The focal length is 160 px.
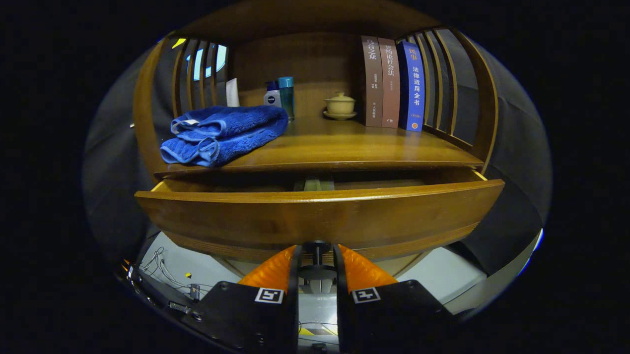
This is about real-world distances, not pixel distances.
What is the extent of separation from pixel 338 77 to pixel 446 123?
32.5 cm

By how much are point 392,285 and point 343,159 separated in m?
0.134

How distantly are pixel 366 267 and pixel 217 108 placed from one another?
37.3 centimetres

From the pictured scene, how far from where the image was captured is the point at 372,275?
0.262 feet

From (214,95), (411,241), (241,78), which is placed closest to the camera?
(411,241)

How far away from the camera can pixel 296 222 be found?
124mm

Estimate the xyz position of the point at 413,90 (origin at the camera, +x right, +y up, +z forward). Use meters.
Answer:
(0.200, 0.208, 0.244)

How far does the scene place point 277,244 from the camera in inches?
5.44

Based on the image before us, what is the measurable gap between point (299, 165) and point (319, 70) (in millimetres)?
409

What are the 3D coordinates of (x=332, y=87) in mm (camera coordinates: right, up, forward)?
(50, 303, 406)

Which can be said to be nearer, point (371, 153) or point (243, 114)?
point (371, 153)

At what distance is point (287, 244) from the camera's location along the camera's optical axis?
0.138 meters

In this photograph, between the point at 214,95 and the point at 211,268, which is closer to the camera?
the point at 214,95

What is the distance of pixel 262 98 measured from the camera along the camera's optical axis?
42.5cm

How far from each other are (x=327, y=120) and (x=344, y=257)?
360 mm

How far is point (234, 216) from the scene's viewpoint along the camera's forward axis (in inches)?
4.83

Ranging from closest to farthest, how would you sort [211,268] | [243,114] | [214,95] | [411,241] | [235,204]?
[235,204] < [411,241] < [243,114] < [214,95] < [211,268]

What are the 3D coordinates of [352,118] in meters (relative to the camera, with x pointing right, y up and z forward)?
(0.099, 0.180, 0.399)

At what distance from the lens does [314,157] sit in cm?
17.1

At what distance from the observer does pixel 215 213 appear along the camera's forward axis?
122 millimetres

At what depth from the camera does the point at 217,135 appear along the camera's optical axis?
0.560 ft

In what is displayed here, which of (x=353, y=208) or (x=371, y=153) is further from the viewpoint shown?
(x=371, y=153)

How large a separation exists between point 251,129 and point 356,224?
0.196m
